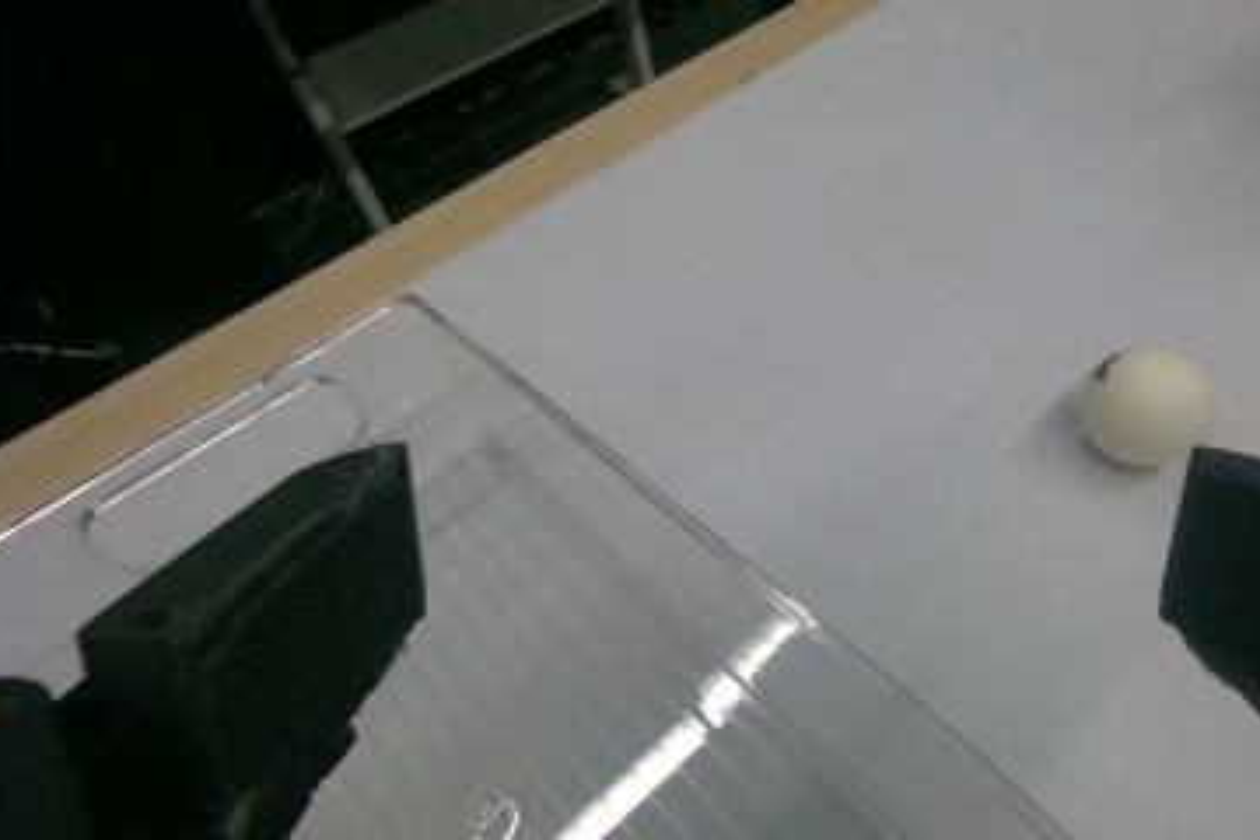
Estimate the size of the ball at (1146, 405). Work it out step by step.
Real size ≈ 4.0 cm
Endpoints: (1127, 348), (1166, 464)
Size in the image = sqrt((1166 - 1127)^2 + (464 - 348)^2) = 122 px
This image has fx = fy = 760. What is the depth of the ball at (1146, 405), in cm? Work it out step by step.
Depth = focal length * real size / size in the image = 760 * 4.0 / 122 = 24.9 cm
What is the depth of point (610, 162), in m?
0.49
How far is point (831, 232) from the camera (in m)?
0.38
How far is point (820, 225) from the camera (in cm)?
38.0
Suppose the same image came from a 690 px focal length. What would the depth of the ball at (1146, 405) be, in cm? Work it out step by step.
Depth = focal length * real size / size in the image = 690 * 4.0 / 122 = 22.6 cm
